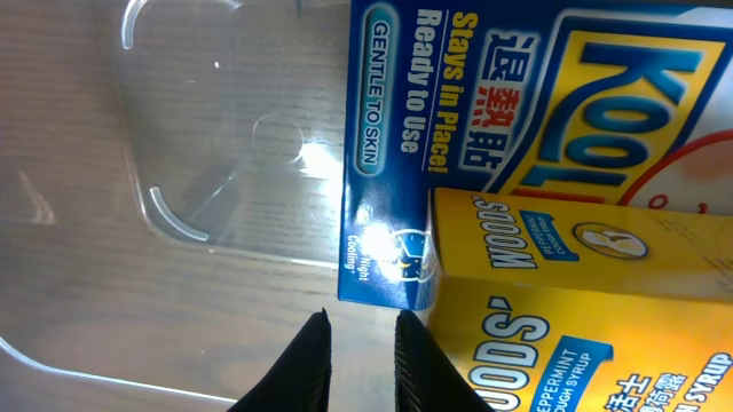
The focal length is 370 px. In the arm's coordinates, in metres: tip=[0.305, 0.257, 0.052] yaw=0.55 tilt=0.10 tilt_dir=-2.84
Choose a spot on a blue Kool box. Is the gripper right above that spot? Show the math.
Blue Kool box: pixel (459, 126)
Where the gripper would land: (372, 271)
Gap right in the picture ≈ 0.023 m
Gap up in the picture ≈ 0.049 m
Picture right, in the arm's axes = (cos(yaw), sin(yaw)) = (cos(0.55), sin(0.55)) = (0.853, 0.523)
Picture up, in the arm's axes = (-sin(yaw), cos(yaw)) = (-0.523, 0.853)
Move = gap right * picture right + gap up * picture up = 0.023 * (0.853, 0.523) + 0.049 * (-0.523, 0.853) = (-0.006, 0.054) m
Goal = tip + move = (0.305, 0.257) + (-0.006, 0.054) = (0.299, 0.311) m
Length of the move = sqrt((-0.006)^2 + 0.054^2) = 0.054 m
Lined up (within 0.02 m)? 0.054 >= 0.02, so no
